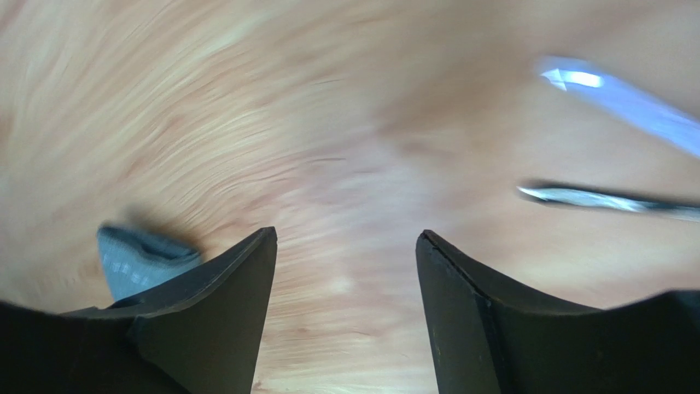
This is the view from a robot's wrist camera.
<question>0.1 m forward along the gripper axis — would that still leave it short of the pale utensil at (624, 99)? True or false?</question>
<answer>false</answer>
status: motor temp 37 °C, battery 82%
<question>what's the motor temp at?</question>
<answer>it's at 37 °C</answer>
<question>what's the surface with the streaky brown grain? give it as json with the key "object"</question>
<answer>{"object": "wooden tabletop"}</answer>
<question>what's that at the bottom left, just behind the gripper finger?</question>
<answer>it looks like a small piece of dark grey-blue fabric, partly hidden by the finger.</answer>
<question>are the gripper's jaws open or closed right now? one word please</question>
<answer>open</answer>
<question>gripper has to go right for the pale utensil at (624, 99)? True or false?</question>
<answer>true</answer>
